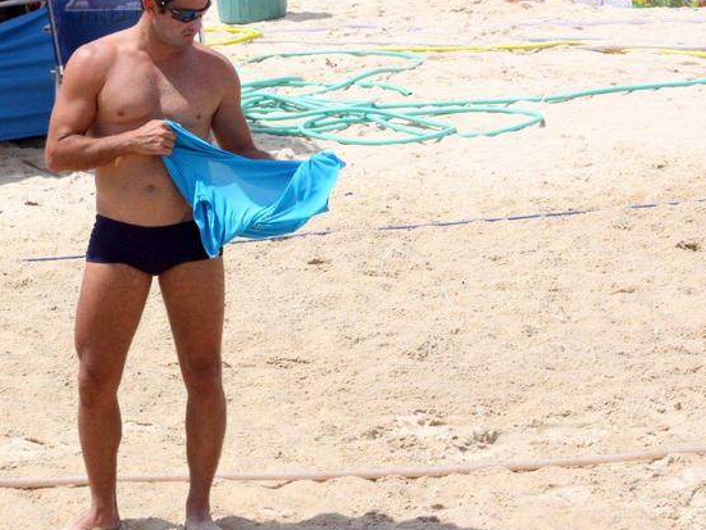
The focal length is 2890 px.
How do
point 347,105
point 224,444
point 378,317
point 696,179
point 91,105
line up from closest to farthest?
point 91,105
point 224,444
point 378,317
point 696,179
point 347,105

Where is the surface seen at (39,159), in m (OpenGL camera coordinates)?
(-1.74, 0.58, -15.98)

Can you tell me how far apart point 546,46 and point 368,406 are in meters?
10.8

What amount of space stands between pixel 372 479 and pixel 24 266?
4166mm

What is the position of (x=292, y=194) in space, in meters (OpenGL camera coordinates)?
(-0.16, 0.18, -7.54)

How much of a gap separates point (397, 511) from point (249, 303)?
3.50m

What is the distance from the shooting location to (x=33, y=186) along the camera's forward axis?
14.9 metres

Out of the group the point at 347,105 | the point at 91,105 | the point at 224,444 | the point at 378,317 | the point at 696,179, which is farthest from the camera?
the point at 347,105

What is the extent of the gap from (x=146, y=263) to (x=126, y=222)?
0.39 feet

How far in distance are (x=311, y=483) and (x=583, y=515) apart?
93cm

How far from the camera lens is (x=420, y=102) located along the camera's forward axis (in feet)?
58.3

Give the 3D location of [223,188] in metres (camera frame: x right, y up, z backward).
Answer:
(-0.33, 0.20, -7.45)

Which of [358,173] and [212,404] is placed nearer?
[212,404]

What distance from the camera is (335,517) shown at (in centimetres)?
830

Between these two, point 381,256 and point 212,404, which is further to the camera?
point 381,256

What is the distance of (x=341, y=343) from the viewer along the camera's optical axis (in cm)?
1093

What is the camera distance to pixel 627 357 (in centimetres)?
1053

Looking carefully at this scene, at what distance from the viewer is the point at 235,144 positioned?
780cm

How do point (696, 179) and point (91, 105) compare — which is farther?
point (696, 179)

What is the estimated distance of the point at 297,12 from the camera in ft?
80.1

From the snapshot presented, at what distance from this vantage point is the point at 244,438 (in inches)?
372

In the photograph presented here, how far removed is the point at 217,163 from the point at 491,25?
594 inches

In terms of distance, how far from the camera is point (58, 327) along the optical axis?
11.4m
